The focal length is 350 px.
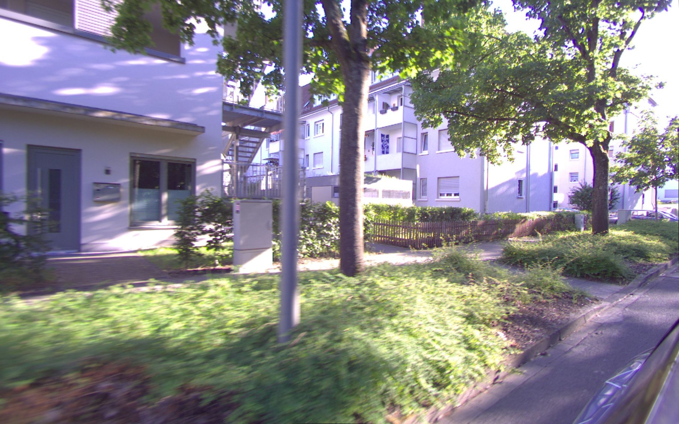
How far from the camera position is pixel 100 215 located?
8971 millimetres

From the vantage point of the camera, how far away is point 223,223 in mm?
7421

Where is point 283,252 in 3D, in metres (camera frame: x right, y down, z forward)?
(-1.32, 1.11, 9.08)

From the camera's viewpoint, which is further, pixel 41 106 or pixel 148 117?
pixel 148 117

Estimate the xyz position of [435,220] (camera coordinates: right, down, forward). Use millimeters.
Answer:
(3458, 423, 12114)

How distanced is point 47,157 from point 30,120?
2.74 ft

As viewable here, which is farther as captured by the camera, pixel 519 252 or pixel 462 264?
pixel 519 252

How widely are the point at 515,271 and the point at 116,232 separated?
9.88 m

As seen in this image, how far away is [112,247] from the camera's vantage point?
360 inches

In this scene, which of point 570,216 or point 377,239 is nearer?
point 377,239

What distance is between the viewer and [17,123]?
794cm

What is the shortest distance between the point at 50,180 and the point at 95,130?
1.53 metres

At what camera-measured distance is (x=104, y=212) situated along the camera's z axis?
901cm

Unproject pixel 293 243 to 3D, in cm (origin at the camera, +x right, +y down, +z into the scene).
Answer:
(-105, 86, 885)

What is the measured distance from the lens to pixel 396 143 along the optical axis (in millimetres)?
26370

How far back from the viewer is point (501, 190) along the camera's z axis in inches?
874

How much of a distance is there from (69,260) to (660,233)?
1898 cm

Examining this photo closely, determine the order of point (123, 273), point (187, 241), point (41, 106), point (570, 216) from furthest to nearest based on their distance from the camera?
point (570, 216), point (187, 241), point (41, 106), point (123, 273)

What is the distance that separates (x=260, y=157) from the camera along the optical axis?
44.9m

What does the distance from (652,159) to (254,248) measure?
21.0 meters

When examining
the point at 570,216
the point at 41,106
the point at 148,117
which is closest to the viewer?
the point at 41,106

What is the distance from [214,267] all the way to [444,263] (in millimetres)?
4674

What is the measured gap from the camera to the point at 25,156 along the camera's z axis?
8.03m
